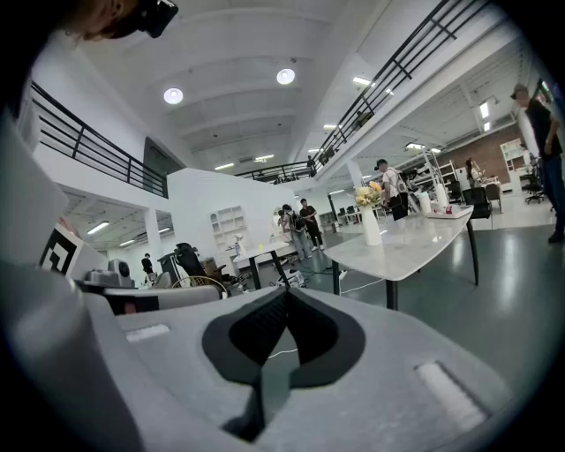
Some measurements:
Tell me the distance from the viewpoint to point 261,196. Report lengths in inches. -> Approx. 157.0 inches.
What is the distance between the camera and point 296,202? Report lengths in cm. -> Approx. 430.3 centimeters.
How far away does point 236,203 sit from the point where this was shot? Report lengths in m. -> Approx. 3.793 meters.
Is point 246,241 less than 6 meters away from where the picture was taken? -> Yep.
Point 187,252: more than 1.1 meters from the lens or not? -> Yep.
